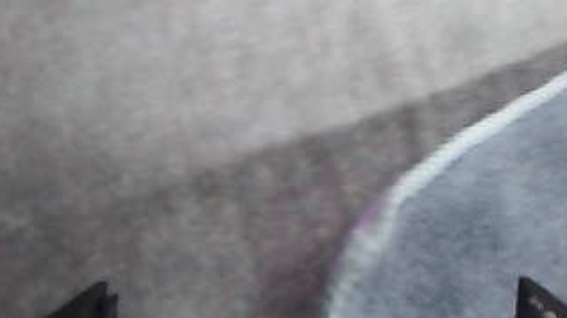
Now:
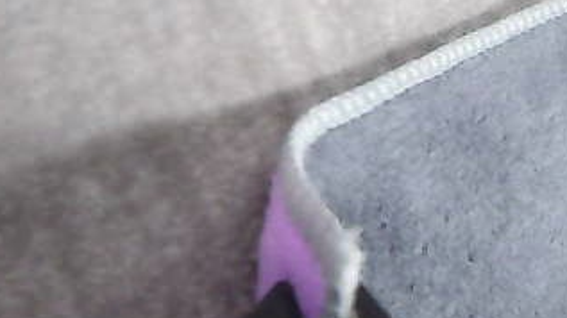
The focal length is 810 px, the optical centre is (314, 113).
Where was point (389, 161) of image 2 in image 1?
[492, 171]
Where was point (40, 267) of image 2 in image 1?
[229, 234]
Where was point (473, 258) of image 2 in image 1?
[557, 262]
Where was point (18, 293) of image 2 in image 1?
[214, 254]
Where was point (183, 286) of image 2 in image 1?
[330, 262]
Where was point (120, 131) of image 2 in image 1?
[287, 126]
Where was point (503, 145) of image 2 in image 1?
out of view
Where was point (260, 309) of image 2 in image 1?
on the gripper
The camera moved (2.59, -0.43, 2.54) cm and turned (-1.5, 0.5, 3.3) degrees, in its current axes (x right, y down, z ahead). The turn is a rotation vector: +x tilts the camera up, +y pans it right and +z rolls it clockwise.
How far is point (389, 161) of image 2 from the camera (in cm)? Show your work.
Match in image 1: (492, 171)
Lens distortion: small
With the camera's turn undone = (492, 171) rotated by (1.5, -0.5, -3.3) degrees = (487, 140)
Disparity in x = 487 - 389 = 98 px
Pixels from centre = 487 - 314 = 173 px
Depth = (focal length · move right - pixels from centre · move ahead) / disparity = (810 · 2.59 - 173 · 2.54) / 98 = (2097.9 - 439.42) / 98 = 1658.48 / 98 = 16.9 cm
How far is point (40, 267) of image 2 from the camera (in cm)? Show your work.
Match in image 1: (229, 234)
Lens distortion: small
With the camera's turn undone = (229, 234) rotated by (1.5, -0.5, -3.3) degrees = (229, 217)
Disparity in x = 229 - 40 = 189 px
Pixels from centre = 229 - 314 = -85 px
Depth = (focal length · move right - pixels from centre · move ahead) / disparity = (810 · 2.59 - (-85) · 2.54) / 189 = (2097.9 - (-215.9)) / 189 = 2313.8 / 189 = 12.2 cm
